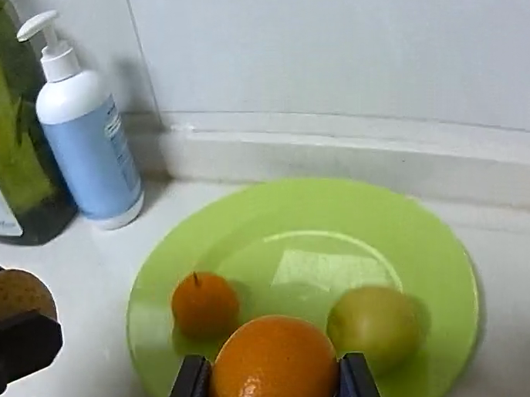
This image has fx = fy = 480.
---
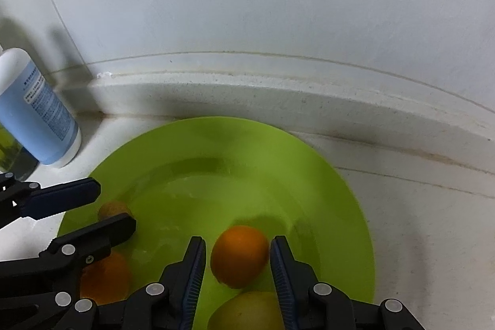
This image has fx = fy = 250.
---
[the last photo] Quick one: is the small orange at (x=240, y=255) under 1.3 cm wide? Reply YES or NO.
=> NO.
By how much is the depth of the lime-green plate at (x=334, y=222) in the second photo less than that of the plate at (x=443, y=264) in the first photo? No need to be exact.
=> 15 cm.
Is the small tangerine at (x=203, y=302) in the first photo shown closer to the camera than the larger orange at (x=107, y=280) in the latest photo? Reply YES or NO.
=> NO.
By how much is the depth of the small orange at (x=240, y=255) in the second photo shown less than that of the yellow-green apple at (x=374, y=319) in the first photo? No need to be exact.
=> 13 cm.
